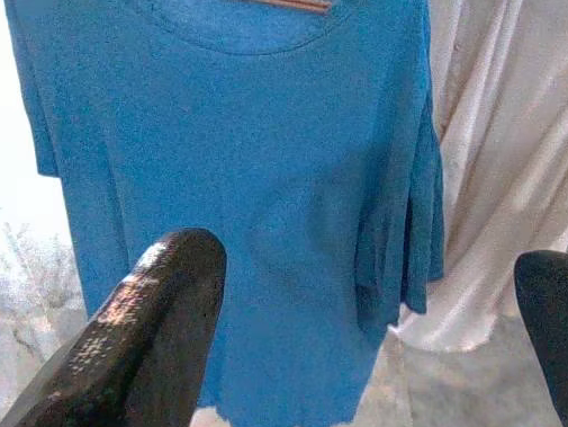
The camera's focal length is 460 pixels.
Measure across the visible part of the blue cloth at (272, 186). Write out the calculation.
Actual span ≈ 33.7 cm
Opposite edges: (66, 205), (440, 172)
Apparent span = √((440 - 66)² + (205 - 172)²) = 375 px
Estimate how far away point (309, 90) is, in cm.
33.9
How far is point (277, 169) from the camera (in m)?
0.370
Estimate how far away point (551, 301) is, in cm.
9.0
